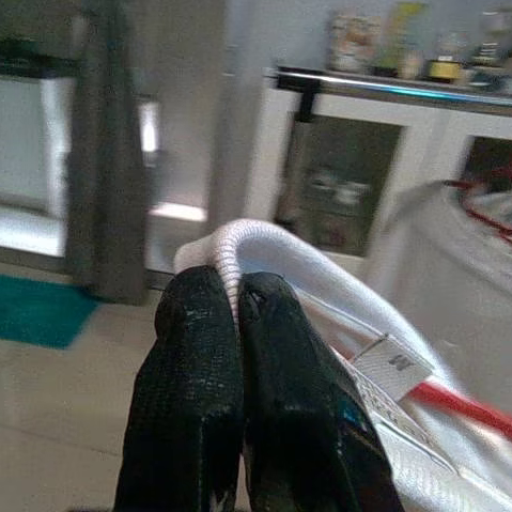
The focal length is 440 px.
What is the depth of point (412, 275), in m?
0.614
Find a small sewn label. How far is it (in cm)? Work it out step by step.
Position in the image: (388, 362)
Endpoints: (377, 384), (408, 347)
Size in the image = sqrt((408 - 377)^2 + (384 - 347)^2) = 48 px
Actual size: about 1.4 cm
Distance from the camera = focal length * actual size / size in the image = 440 * 1.4 / 48 = 12.8 cm
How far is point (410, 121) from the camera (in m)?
0.880
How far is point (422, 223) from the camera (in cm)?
60.0
